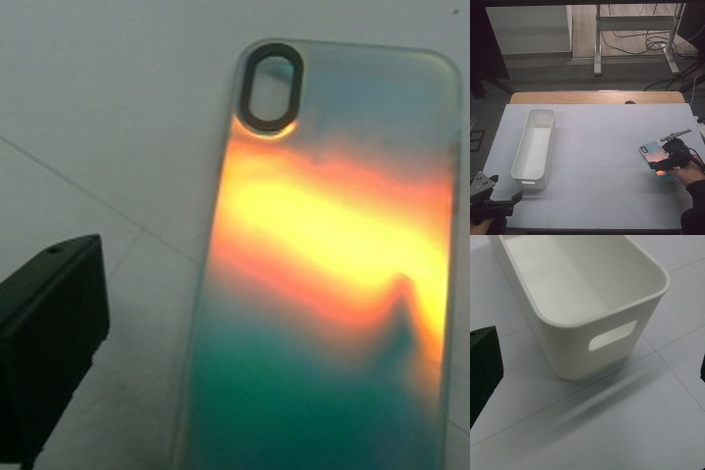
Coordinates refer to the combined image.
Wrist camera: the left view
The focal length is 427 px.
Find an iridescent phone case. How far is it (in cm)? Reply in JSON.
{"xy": [335, 265], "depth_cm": 13.2}
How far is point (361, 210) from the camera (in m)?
0.135
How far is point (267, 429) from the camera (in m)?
0.125
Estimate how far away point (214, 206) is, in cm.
14.1
